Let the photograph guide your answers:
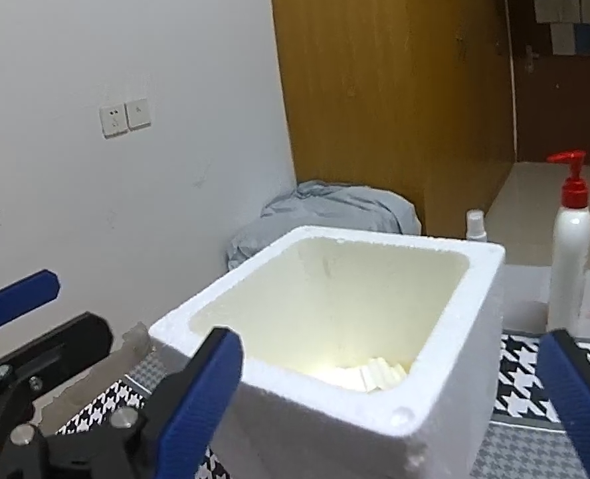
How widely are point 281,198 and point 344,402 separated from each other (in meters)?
1.594

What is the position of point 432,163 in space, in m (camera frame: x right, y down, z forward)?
(0.549, -0.309, 1.561)

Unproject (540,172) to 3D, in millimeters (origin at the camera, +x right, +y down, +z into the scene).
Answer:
(2121, -584, 3059)

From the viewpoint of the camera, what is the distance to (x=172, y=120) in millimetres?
1266

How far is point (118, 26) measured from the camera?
1.036 meters

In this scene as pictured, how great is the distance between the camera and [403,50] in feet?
4.228

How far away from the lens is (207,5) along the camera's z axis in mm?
1276

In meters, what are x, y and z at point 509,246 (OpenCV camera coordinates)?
(1.185, 0.048, 2.040)

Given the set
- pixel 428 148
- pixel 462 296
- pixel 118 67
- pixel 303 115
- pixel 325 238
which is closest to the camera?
pixel 462 296

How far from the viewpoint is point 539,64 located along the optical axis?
2.931 m

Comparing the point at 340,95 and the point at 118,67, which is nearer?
the point at 118,67

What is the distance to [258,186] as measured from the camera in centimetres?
163.3

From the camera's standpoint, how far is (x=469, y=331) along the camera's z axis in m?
0.185

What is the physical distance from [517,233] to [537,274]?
195.6 cm

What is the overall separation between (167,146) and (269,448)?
1.205m

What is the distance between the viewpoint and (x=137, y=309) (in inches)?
48.72

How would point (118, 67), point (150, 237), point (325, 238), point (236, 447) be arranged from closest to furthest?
point (236, 447) < point (325, 238) < point (118, 67) < point (150, 237)

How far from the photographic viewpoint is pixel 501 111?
109.22 inches

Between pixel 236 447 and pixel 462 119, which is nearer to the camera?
pixel 236 447

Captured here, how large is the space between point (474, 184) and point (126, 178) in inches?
71.50

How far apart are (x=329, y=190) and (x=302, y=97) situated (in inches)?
15.93

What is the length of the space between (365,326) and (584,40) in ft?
12.291

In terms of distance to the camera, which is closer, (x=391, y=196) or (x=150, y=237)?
(x=150, y=237)
